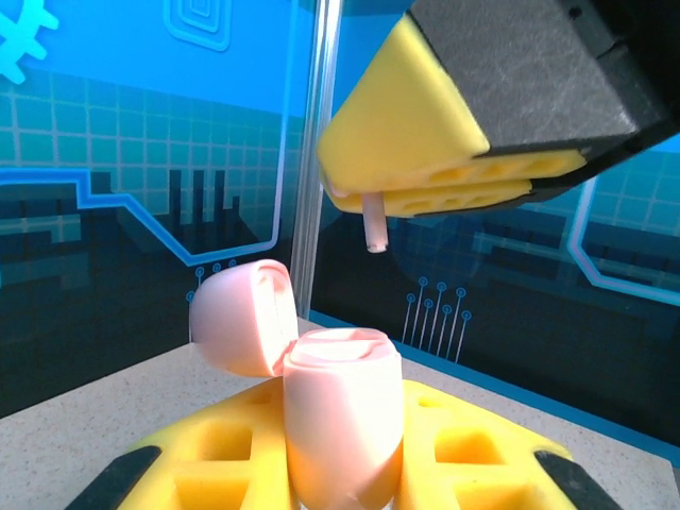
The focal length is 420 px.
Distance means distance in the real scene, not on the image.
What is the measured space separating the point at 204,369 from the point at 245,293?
24.94 inches

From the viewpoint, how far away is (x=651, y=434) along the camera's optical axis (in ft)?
2.012

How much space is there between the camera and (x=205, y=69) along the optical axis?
2.033 ft

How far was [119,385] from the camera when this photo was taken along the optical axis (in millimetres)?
575

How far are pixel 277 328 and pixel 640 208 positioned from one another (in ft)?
2.236

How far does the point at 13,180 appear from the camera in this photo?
45.0 cm

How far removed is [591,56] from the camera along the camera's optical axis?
87 mm

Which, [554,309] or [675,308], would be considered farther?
[554,309]

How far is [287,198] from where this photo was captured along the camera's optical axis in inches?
33.33

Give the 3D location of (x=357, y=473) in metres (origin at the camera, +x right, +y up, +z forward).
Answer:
(0.003, -0.033, 0.061)

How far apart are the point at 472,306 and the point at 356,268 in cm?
24.4

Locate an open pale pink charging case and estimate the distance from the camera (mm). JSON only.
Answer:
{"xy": [342, 408], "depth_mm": 61}

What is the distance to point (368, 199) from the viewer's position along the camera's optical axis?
0.115 m

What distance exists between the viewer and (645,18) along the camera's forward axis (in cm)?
9.2

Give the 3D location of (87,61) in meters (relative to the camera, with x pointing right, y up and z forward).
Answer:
(-0.299, 0.229, 0.485)

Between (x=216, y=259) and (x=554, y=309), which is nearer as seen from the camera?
(x=554, y=309)

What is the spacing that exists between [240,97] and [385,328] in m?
0.513

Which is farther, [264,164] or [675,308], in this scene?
[264,164]
